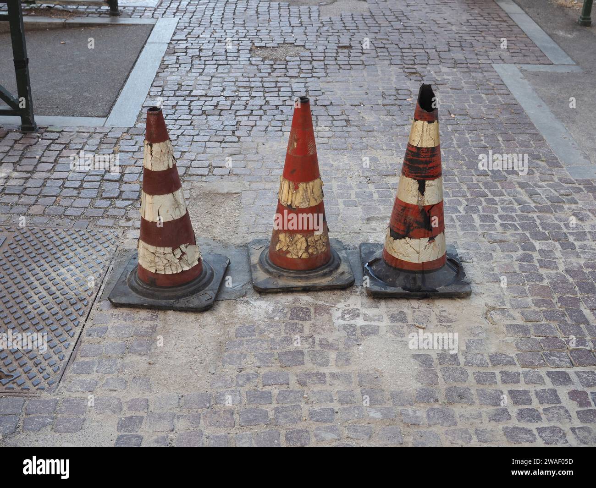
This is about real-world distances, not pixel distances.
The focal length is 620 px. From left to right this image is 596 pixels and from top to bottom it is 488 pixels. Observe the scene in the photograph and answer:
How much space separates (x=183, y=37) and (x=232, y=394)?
273 inches

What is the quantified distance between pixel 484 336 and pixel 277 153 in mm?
3056

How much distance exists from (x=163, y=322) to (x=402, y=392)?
162 cm

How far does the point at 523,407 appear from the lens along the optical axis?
11.6ft

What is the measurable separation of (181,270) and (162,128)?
98cm

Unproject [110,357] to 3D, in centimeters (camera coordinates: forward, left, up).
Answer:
(385, 117, -71)

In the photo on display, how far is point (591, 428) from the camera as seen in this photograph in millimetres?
3430

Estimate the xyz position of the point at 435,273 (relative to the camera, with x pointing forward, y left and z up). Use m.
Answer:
(4.43, -0.98, -0.21)

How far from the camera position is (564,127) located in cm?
694

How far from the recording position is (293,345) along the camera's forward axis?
396 cm

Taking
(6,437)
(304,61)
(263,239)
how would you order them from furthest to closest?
(304,61), (263,239), (6,437)

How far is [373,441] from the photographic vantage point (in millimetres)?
3338

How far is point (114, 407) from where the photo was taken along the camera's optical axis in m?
3.51

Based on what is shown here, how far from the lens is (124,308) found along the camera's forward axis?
13.9ft

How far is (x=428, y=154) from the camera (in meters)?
4.14

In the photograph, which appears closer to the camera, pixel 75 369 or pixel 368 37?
pixel 75 369

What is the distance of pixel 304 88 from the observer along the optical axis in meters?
7.71

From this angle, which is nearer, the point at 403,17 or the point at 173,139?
the point at 173,139

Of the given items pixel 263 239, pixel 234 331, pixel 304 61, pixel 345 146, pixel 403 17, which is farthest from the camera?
pixel 403 17

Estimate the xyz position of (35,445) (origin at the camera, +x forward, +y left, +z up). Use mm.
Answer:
(3287, 1395, -1072)

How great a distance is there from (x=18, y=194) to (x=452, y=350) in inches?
156

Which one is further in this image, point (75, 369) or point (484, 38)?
point (484, 38)
